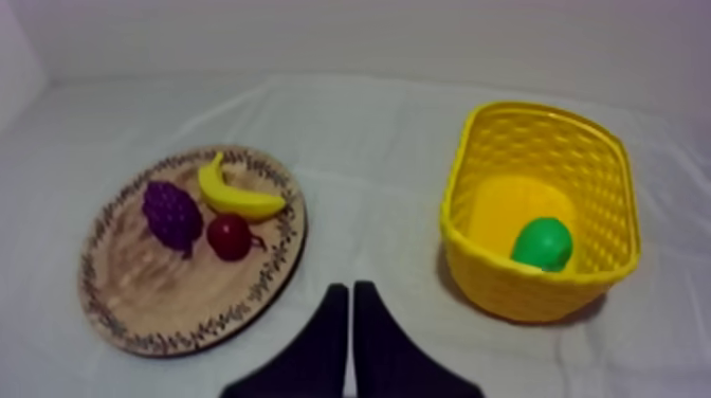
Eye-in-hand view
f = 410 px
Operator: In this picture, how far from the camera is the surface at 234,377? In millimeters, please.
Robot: 346
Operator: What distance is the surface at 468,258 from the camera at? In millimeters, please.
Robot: 311
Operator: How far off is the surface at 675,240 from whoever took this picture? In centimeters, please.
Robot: 40.2
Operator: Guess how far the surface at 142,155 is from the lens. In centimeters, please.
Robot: 57.0
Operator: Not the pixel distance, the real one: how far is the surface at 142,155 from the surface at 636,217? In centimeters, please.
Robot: 64.9
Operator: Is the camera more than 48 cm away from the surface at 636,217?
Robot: no
